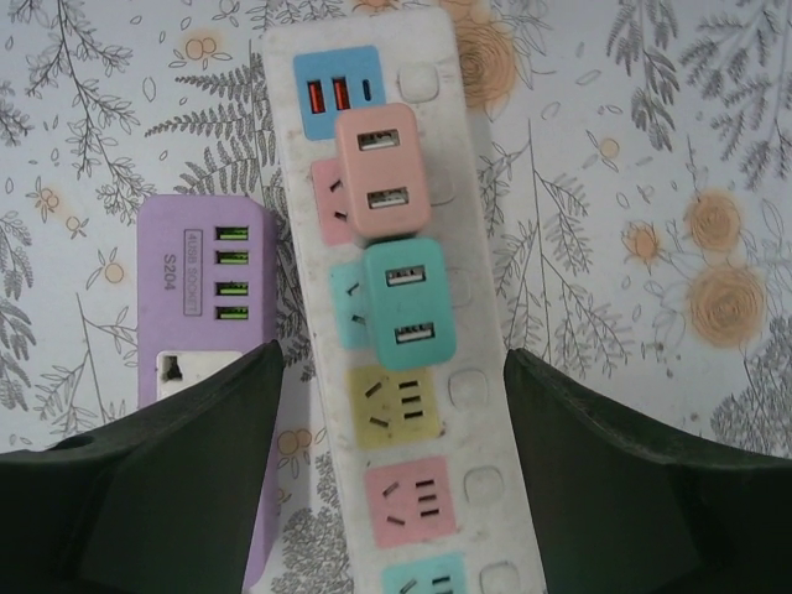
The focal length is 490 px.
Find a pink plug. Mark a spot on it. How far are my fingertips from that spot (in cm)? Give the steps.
Where the fingertips would meet: pixel (392, 357), depth ≈ 14.9 cm
Pink plug: pixel (386, 167), depth ≈ 14.9 cm
Ahead = object depth − fingertip depth = 14.9 − 14.9 = 0.0 cm
Right of the fingertips ≈ -0.2 cm
Down from the fingertips ≈ -5.8 cm
Distance = √(ahead² + right² + down²) = √(0.0² + (-0.2)² + (-5.8)²) = 5.8 cm
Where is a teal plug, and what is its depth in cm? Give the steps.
Location: (405, 303)
Opposite edges: (399, 241), (416, 368)
Size in the image = √((416 − 399)² + (368 − 241)²) = 128 px
Physical size ≈ 4.0 cm
Depth = focal length × physical size ÷ size in the image = 490 × 4.0 ÷ 128 = 15.3 cm
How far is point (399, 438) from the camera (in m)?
0.198
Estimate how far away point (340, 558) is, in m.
0.228
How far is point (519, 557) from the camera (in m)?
0.203
